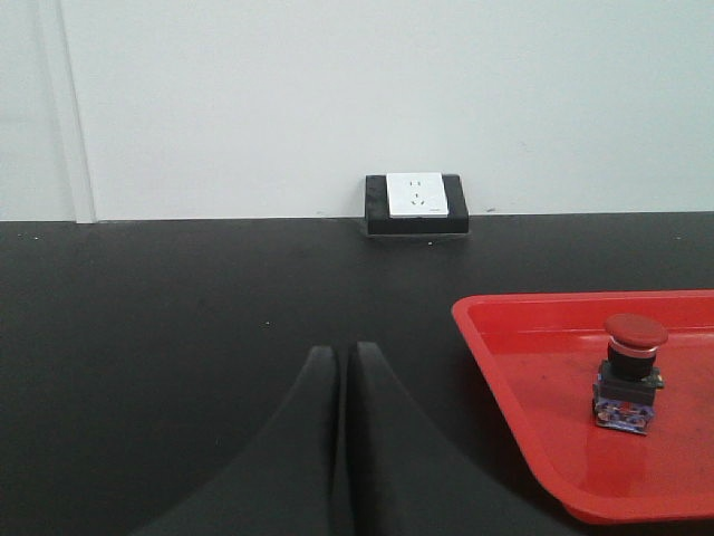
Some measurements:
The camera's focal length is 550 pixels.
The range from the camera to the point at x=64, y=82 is 79.5 cm.
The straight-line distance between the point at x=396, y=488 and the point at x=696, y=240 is 84.1 cm.
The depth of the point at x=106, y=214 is 87.0 cm.
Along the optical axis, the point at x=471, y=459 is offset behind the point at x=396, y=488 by 29.8 cm.
